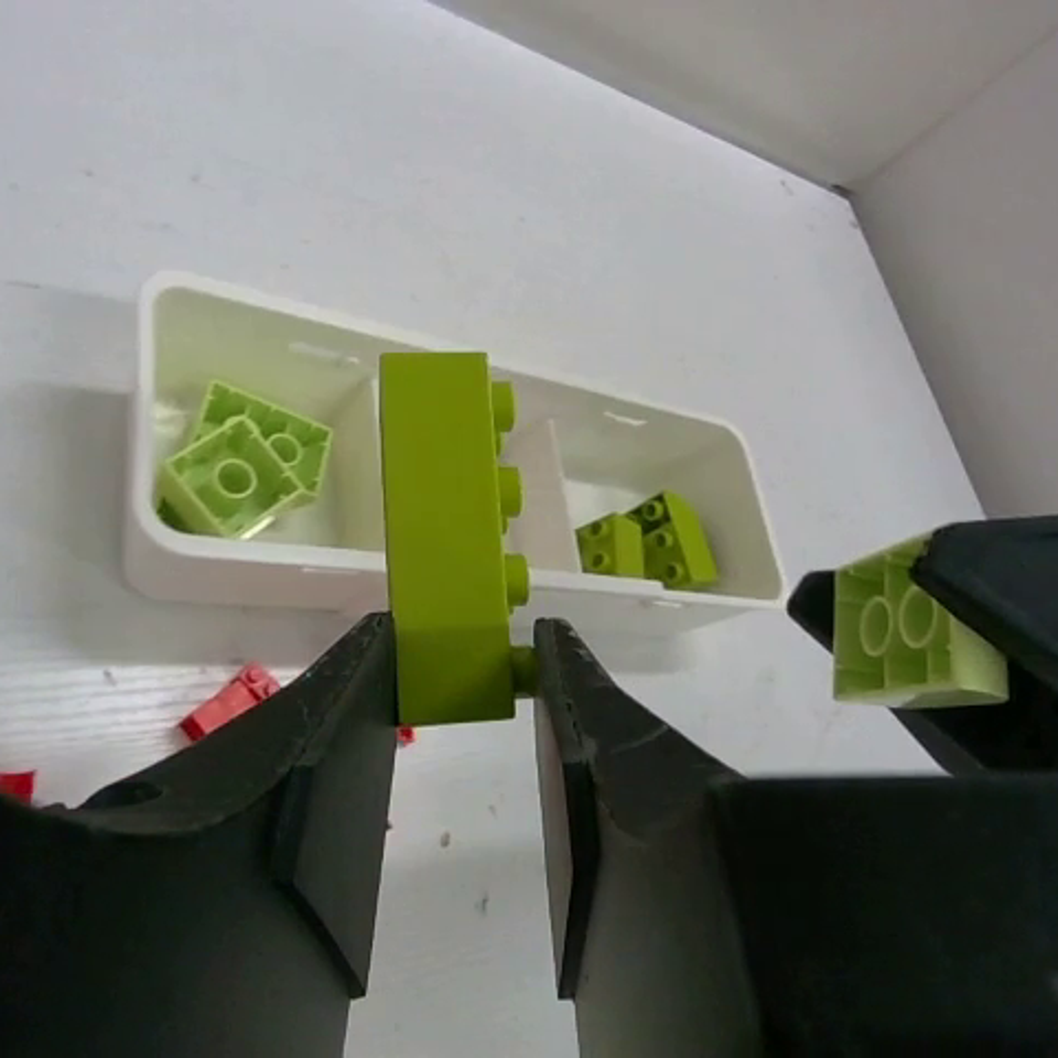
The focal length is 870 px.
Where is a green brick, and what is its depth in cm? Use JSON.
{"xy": [223, 486], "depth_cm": 27.7}
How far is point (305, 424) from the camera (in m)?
0.321
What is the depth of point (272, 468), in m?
0.278
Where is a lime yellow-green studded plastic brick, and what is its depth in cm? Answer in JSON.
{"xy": [902, 651], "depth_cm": 16.7}
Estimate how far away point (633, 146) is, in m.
0.612
